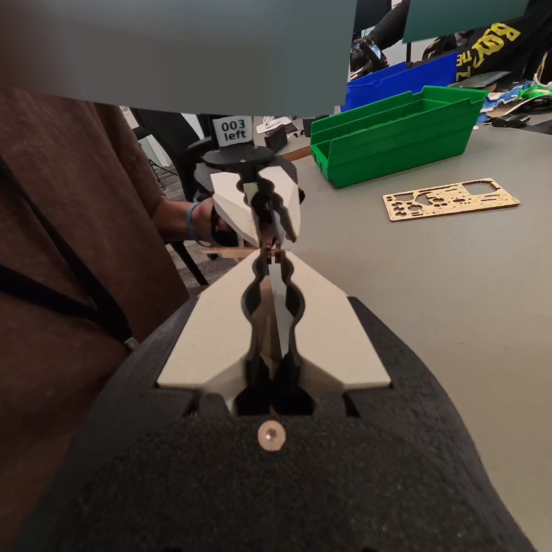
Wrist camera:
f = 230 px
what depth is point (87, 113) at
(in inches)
I'd say 9.0 inches.

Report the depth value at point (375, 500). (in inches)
Estimated at 1.6 inches.

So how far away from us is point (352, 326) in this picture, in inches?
Approximately 3.2 inches.

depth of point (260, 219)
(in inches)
9.2 inches or so.

